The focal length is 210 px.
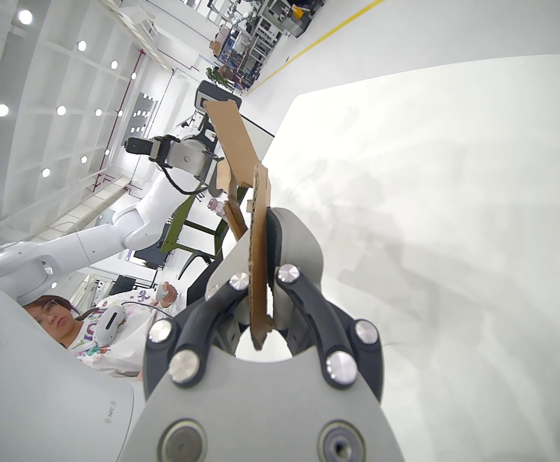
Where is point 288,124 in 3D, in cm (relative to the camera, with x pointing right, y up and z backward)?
(4.3, 28.4, -62.8)

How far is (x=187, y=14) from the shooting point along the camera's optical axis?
3598 mm

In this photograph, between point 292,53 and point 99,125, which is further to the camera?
point 99,125

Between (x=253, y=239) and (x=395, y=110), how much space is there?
1.027ft

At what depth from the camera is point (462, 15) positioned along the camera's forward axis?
887 millimetres

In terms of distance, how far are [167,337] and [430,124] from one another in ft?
1.031

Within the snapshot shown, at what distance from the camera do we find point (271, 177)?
0.603m

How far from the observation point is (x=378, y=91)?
33.3 centimetres

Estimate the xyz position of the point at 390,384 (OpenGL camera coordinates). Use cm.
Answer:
(10.7, -15.3, -17.7)

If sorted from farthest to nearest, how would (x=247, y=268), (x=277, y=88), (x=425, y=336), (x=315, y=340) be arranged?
1. (x=277, y=88)
2. (x=425, y=336)
3. (x=247, y=268)
4. (x=315, y=340)

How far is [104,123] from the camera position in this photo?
5.143 m

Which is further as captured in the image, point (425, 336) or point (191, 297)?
point (191, 297)

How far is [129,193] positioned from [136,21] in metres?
3.820

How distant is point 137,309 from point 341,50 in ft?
7.594

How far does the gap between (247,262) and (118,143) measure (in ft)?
23.593

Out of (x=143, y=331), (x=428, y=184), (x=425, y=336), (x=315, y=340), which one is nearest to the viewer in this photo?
(x=315, y=340)

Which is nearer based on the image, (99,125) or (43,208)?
(43,208)

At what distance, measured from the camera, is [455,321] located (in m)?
0.154

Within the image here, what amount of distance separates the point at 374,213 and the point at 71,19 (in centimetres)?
525.2

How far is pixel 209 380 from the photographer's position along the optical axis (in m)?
0.055

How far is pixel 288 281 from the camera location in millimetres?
79

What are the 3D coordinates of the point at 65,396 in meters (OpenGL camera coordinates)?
(-0.349, -0.301, -0.301)

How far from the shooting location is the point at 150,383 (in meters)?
0.056
